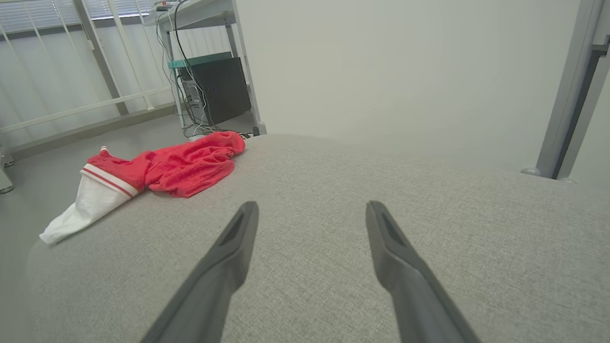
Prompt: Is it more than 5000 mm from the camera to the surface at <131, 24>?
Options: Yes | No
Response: No

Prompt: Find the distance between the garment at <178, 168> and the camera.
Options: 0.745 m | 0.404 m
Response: 0.404 m

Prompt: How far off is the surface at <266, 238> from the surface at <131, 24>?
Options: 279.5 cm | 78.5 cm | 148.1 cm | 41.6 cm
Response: 279.5 cm

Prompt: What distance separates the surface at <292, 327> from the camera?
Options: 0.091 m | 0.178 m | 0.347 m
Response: 0.178 m

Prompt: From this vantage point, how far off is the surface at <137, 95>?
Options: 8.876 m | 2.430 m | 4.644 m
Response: 2.430 m

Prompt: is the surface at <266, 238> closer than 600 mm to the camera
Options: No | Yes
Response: Yes

